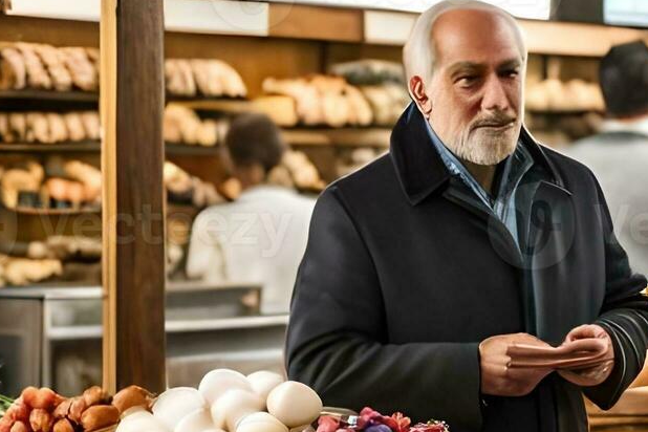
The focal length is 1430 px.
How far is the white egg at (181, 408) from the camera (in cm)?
256.1
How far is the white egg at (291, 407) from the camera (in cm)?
239.8
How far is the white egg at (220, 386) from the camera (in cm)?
252.9
